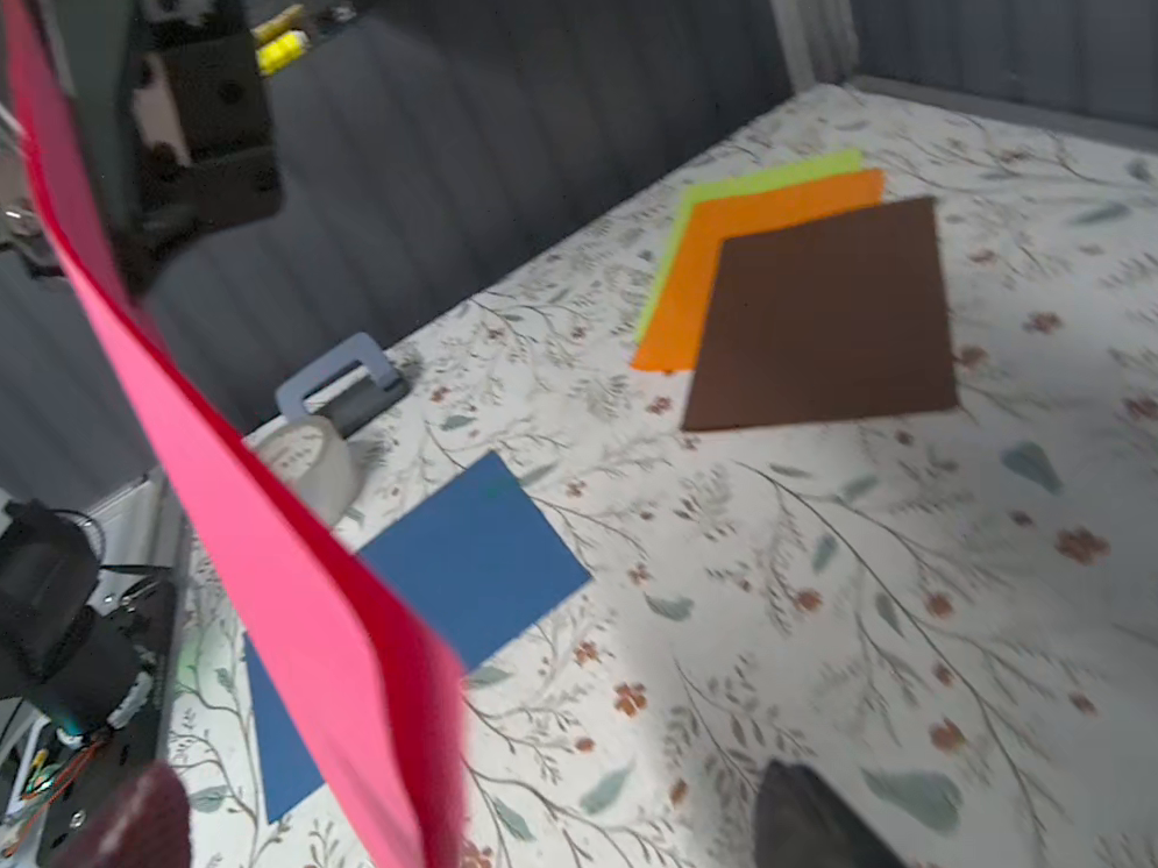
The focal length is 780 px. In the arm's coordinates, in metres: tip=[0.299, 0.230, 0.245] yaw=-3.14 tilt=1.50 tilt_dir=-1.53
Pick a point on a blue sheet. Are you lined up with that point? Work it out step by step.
Blue sheet: pixel (473, 559)
Spot straight below the gripper: (485, 811)
Error right in the picture ≈ -0.115 m
Error up in the picture ≈ 0.303 m
Picture right, in the arm's axes = (cos(yaw), sin(yaw)) = (cos(-3.14), sin(-3.14)) = (-1.000, -0.002)
Picture up, in the arm's axes = (-sin(yaw), cos(yaw)) = (0.002, -1.000)
Move = error right * picture right + error up * picture up = -0.115 * (-1.000, -0.002) + 0.303 * (0.002, -1.000) = (0.116, -0.303) m
Target = tip + move = (0.299, 0.230) + (0.116, -0.303) = (0.415, -0.073) m
Length of the move = sqrt(0.116^2 + (-0.303)^2) = 0.324 m
Lined up (within 0.02 m)? 0.324 >= 0.02, so no
